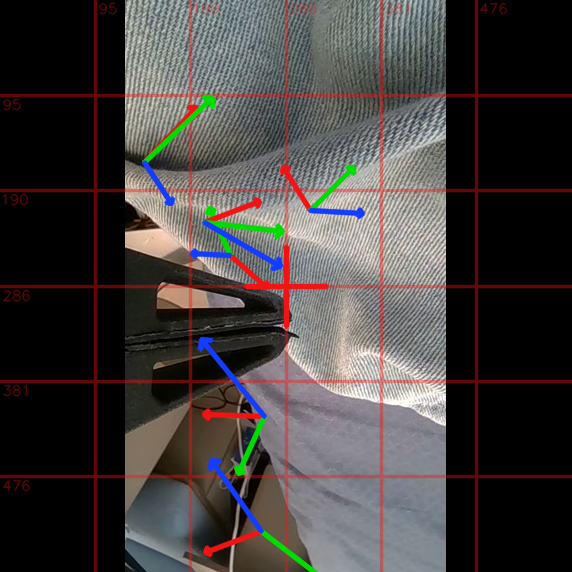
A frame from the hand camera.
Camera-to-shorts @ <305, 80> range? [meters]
0.121 metres.
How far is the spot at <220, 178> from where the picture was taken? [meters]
0.123 metres.
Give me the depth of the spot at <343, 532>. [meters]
0.407 metres.
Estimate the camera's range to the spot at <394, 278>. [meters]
0.149 metres.
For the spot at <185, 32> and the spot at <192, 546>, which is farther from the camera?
The spot at <192, 546>.
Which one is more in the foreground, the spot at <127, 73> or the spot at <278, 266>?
The spot at <127, 73>.
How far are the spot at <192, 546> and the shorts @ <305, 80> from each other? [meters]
1.689 metres.
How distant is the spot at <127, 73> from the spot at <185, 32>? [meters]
0.023 metres.
